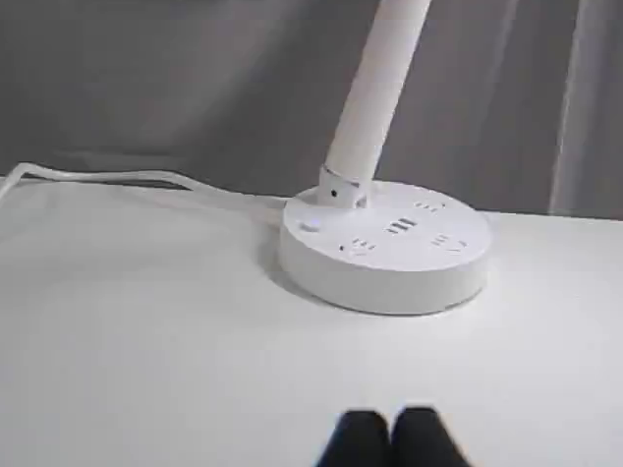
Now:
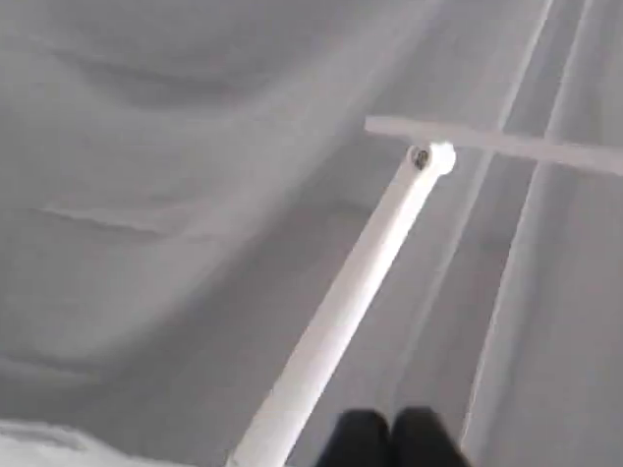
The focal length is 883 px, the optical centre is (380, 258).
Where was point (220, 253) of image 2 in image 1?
[282, 8]
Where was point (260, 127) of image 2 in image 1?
out of view
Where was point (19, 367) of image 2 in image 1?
[109, 154]
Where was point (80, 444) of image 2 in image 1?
[175, 184]
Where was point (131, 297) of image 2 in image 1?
[201, 68]
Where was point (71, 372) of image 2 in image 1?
[159, 152]
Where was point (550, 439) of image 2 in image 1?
out of view
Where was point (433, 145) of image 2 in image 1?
out of view
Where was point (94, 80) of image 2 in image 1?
out of view
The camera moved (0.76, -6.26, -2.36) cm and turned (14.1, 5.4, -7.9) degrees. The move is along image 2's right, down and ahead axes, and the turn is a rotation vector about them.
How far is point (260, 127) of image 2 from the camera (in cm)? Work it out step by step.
Same point in image 1: out of view, so can't triangulate
Depth ≈ 142.6 cm
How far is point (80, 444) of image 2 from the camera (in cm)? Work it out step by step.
Same point in image 1: (175, 184)
Lens distortion: small
With the camera's turn undone = (175, 184) rotated by (-14.1, -5.4, 7.9) degrees = (81, 369)
Parallax in y = 369 − 444 = -75 px
Pixels from centre = 369 − 258 = 111 px
Depth = (focal length × move down − pixels from centre × move ahead) / parallax = (883 × (-6.26) − 111 × (-2.36)) / (-75) = (-5527.58 − (-261.96)) / (-75) = -5265.62 / (-75) = 70.2 cm
